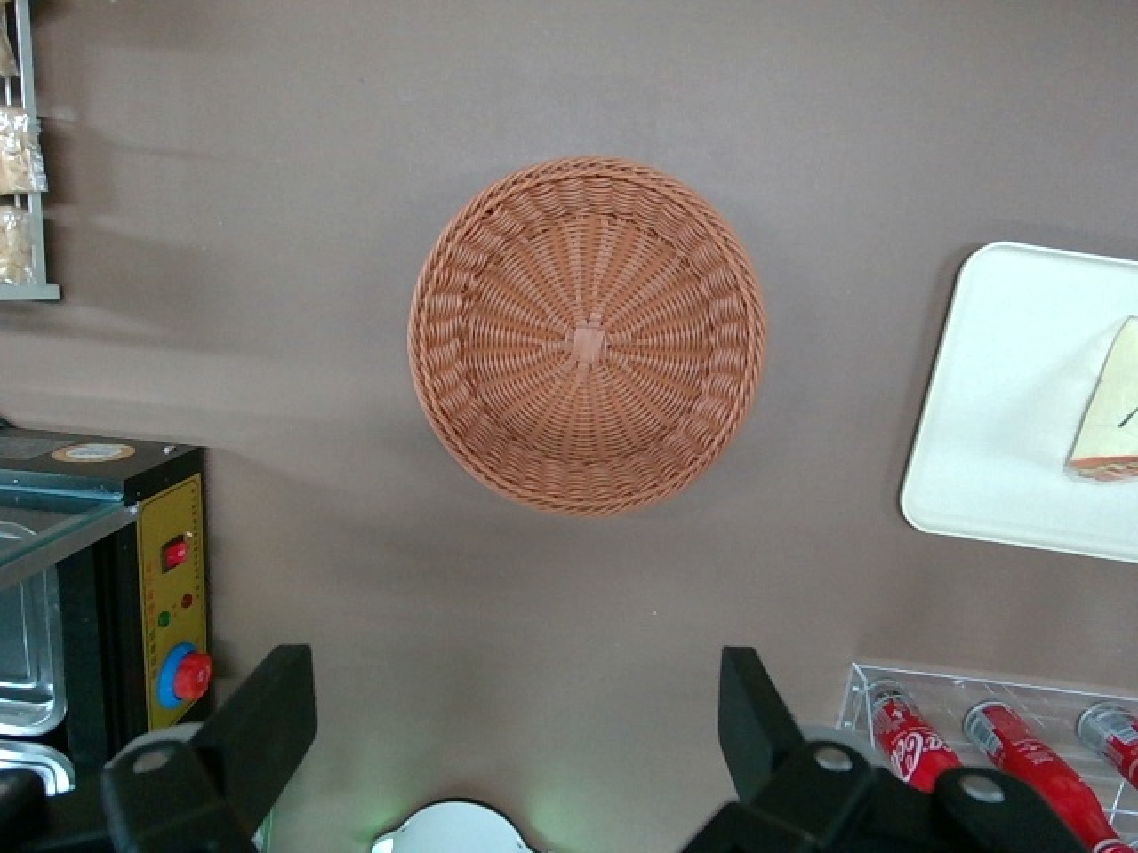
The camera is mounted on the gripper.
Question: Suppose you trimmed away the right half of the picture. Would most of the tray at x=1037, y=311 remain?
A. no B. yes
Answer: A

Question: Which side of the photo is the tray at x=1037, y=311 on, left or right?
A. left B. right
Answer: B

